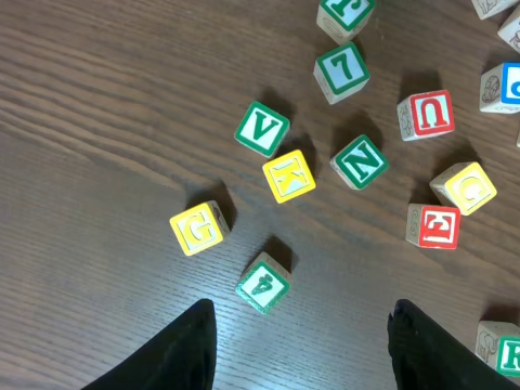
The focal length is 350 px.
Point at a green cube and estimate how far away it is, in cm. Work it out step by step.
Pixel: (262, 287)
Edge pixels: (248, 302), (280, 265)
Span in pixels = sqrt((280 - 248)^2 + (302 - 265)^2) = 49 px
Physical span: about 3.5 cm
Distance = focal length * physical span / span in pixels = 350 * 3.5 / 49 = 25.0 cm
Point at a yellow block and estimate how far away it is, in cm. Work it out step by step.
Pixel: (287, 171)
Edge pixels: (280, 156), (297, 196)
Span in pixels = sqrt((297 - 280)^2 + (196 - 156)^2) = 43 px
Physical span: about 3.1 cm
Distance = focal length * physical span / span in pixels = 350 * 3.1 / 43 = 25.2 cm
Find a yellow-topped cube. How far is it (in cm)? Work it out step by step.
Pixel: (200, 226)
Edge pixels: (191, 208), (209, 247)
Span in pixels = sqrt((209 - 191)^2 + (247 - 208)^2) = 43 px
Physical span: about 3.1 cm
Distance = focal length * physical span / span in pixels = 350 * 3.1 / 43 = 25.2 cm
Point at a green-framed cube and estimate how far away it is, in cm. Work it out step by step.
Pixel: (265, 125)
Edge pixels: (242, 118), (281, 140)
Span in pixels = sqrt((281 - 242)^2 + (140 - 118)^2) = 45 px
Physical span: about 3.1 cm
Distance = focal length * physical span / span in pixels = 350 * 3.1 / 45 = 24.1 cm
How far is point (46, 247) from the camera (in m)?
0.28
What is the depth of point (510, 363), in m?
0.26
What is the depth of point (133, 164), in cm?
27.6
